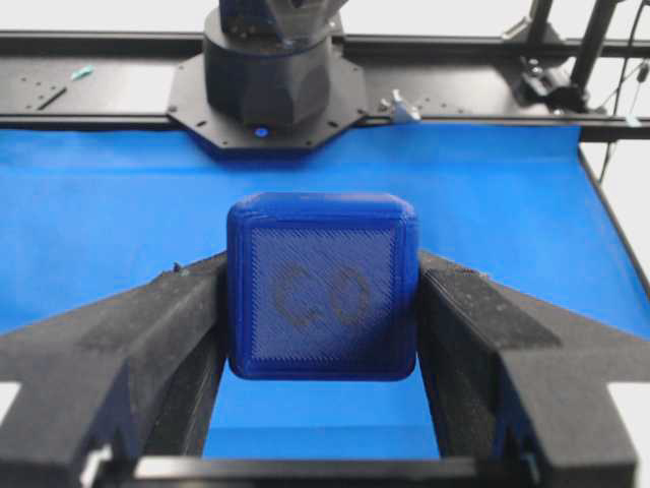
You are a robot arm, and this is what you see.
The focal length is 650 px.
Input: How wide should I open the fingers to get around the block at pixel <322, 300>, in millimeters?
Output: Maybe 41 mm.
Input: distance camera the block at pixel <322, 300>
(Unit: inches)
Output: 5.5 in from the camera.
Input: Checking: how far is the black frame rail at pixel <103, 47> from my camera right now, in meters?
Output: It's about 0.756 m away.
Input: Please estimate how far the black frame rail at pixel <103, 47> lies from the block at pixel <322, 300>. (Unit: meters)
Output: My estimate is 0.706 m.
